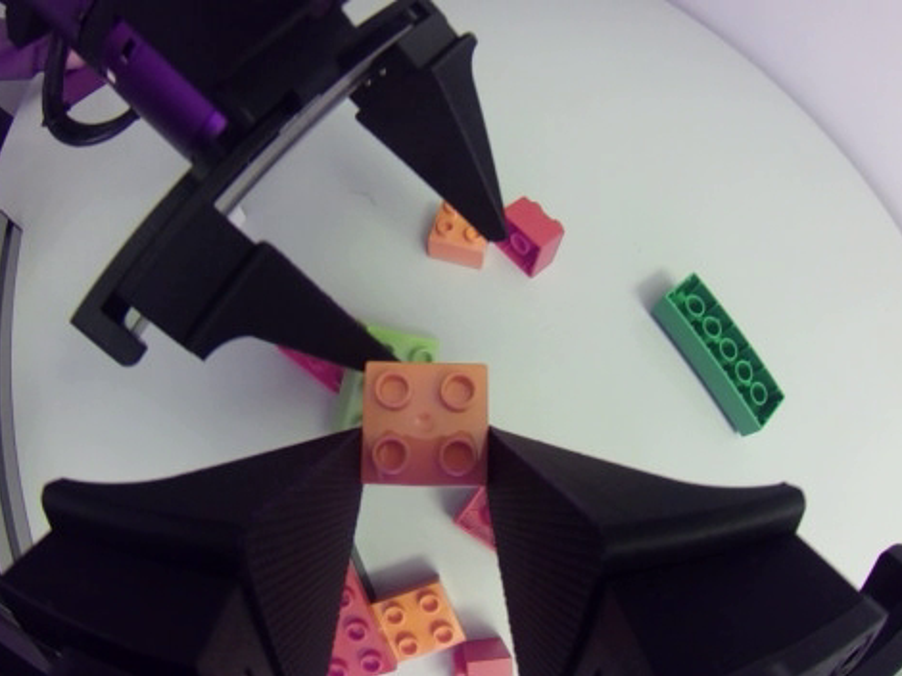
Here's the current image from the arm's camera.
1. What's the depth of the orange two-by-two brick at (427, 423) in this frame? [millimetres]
107 mm
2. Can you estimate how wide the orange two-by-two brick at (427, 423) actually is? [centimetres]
3.2 cm
